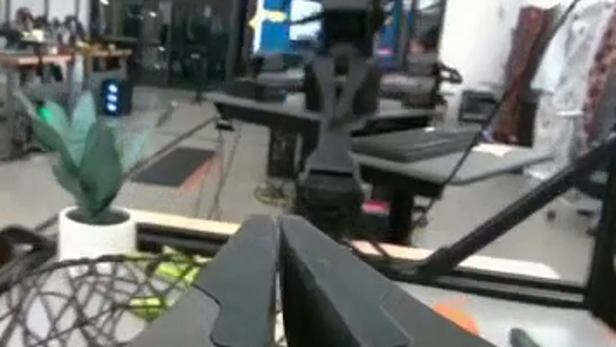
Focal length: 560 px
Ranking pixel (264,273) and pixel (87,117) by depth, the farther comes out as pixel (87,117).
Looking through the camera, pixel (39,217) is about 3.31 metres away.
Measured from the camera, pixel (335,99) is 0.54 metres away.
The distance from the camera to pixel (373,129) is 1.61 metres.
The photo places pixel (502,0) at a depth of 5.44 metres.
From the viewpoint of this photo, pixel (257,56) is 1.52 metres away.
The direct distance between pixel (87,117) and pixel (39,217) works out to 2.99 metres.
